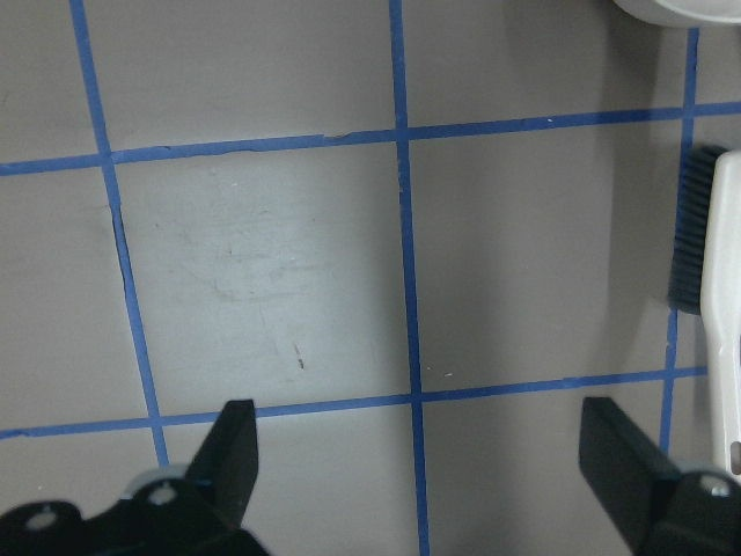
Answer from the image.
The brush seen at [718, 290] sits 14.7 inches from the gripper's fingertips.
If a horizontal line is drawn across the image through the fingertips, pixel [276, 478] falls below it.
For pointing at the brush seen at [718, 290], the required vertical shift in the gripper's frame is down.
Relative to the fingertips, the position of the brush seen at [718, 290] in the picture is higher.
